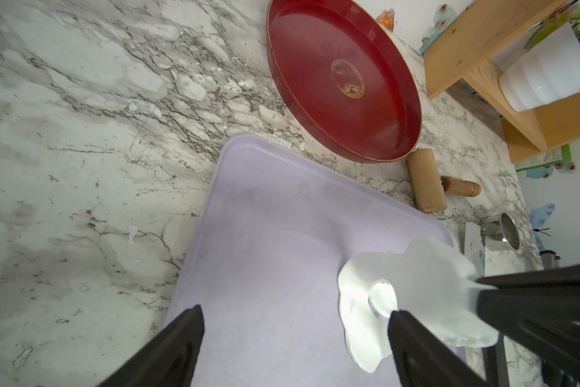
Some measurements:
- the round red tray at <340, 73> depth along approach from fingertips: 34 centimeters.
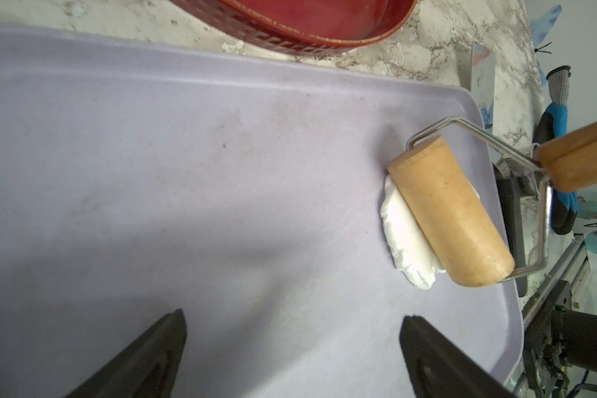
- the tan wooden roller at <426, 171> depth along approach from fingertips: 8 centimeters.
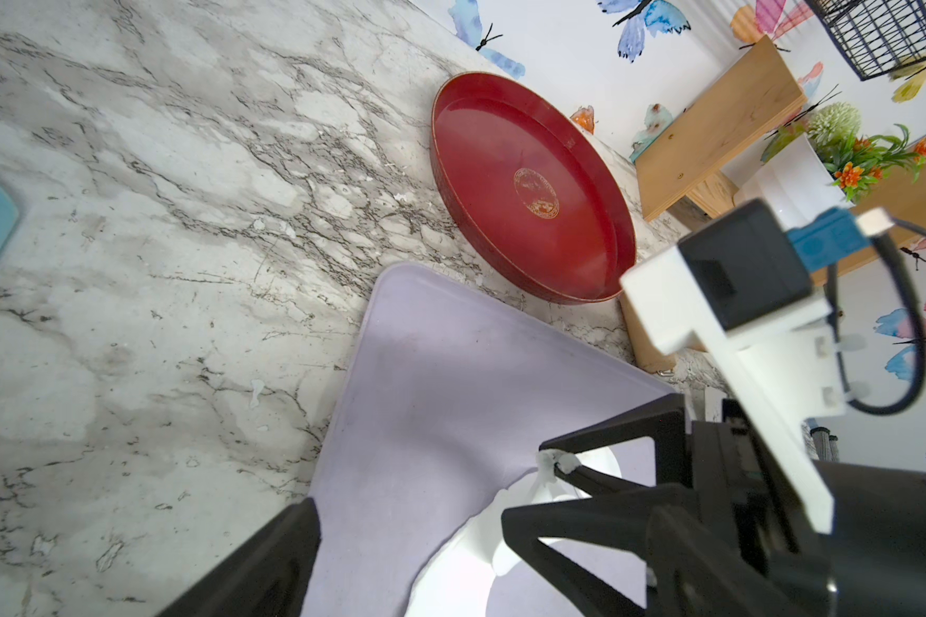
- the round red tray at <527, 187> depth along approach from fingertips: 39 centimeters.
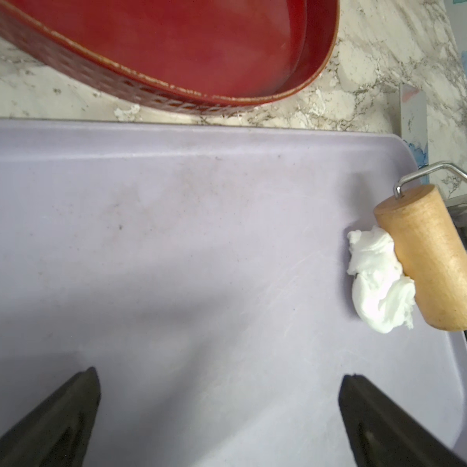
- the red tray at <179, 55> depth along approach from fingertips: 11 centimeters.
